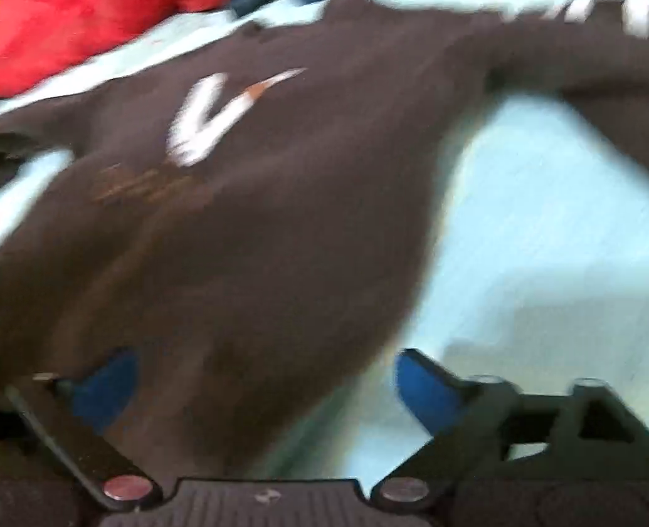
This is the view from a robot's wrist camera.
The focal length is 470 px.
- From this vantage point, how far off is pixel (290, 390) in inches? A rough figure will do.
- Maybe 8 in.
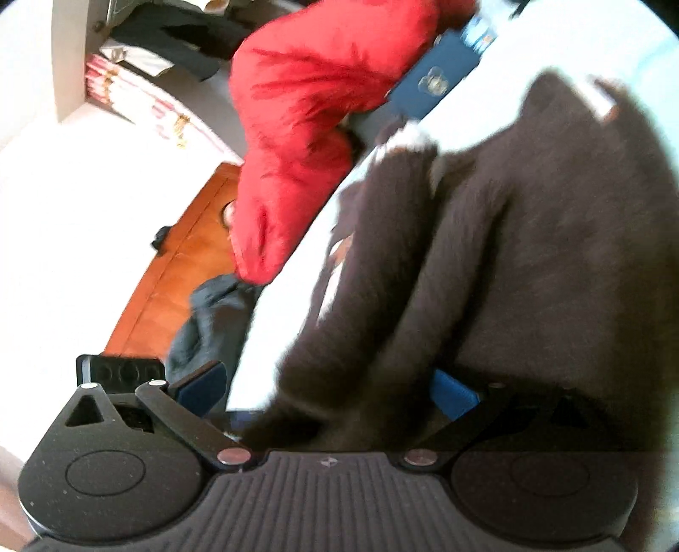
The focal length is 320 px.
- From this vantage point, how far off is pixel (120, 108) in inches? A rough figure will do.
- Maybe 58 in.
